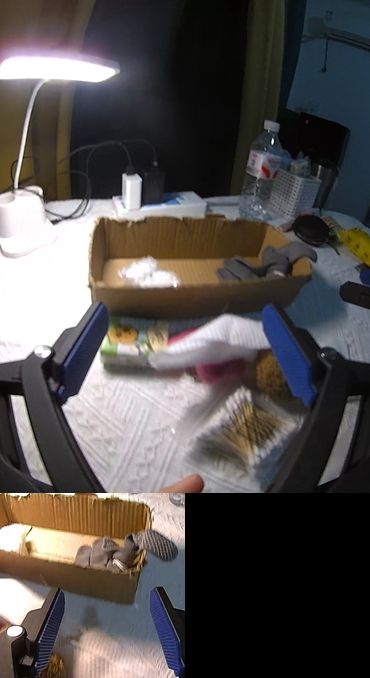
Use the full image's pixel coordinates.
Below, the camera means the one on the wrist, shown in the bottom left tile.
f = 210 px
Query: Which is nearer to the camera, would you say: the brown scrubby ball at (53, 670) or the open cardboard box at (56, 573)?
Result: The brown scrubby ball
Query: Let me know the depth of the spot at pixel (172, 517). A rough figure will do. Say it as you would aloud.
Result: Thirty-four centimetres
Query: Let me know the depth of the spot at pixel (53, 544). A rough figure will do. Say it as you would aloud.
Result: Thirty-two centimetres
